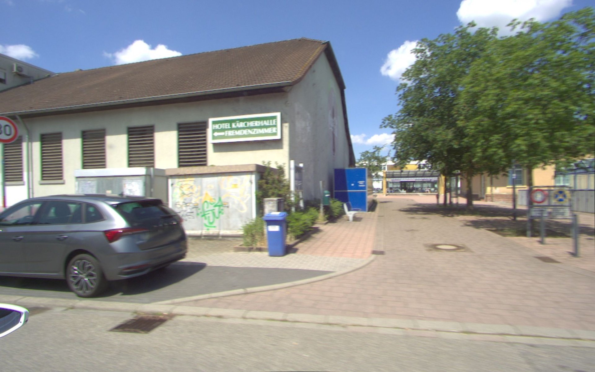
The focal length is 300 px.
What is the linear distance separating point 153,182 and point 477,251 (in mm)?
9623

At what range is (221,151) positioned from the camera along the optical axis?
1160 cm

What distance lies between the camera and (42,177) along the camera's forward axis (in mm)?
13990

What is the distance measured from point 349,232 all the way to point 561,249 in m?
5.61

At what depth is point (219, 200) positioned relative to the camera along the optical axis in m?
9.14

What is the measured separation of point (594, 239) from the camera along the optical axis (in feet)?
27.9

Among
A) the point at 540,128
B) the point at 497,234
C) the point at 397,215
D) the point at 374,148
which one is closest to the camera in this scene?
the point at 540,128

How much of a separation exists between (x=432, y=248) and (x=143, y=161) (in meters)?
11.2

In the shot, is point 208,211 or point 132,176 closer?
point 208,211

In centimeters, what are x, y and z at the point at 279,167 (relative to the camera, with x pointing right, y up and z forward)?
(-58, 72, 944)

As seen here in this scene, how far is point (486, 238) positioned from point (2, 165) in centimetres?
2075

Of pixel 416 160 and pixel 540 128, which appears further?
pixel 416 160

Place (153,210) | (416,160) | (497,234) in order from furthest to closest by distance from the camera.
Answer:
(416,160) → (497,234) → (153,210)

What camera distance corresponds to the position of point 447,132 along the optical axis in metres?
14.3

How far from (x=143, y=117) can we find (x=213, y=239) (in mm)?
6646

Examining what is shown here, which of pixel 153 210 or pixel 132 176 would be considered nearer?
pixel 153 210

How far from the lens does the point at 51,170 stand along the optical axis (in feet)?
45.7

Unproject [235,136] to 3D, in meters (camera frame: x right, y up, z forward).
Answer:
(-2.32, 1.94, 11.22)

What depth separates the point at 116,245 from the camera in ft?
14.3

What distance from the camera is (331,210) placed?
1291 centimetres

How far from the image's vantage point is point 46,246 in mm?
4621

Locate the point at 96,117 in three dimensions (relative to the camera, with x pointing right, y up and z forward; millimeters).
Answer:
(-8672, 3098, 13127)

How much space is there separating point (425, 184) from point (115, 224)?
60095 millimetres
